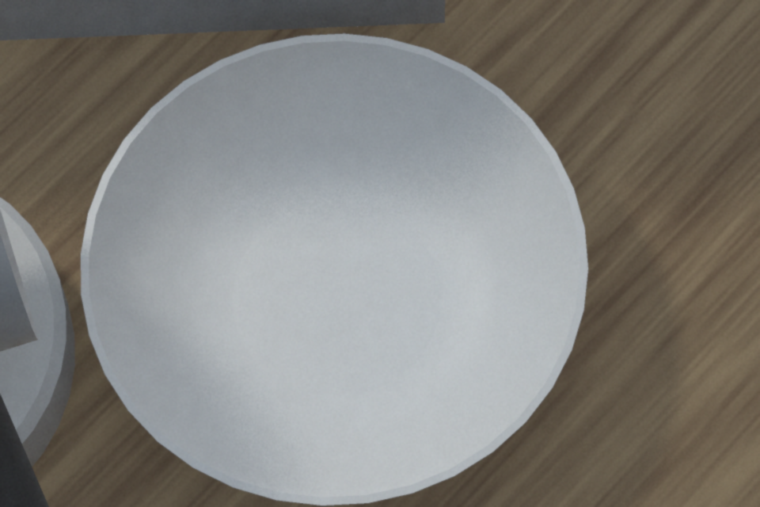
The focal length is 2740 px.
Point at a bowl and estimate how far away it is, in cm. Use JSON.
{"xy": [333, 269], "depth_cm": 104.1}
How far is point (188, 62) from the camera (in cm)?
108.0
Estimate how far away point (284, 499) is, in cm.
96.9
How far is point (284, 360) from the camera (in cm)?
102.8
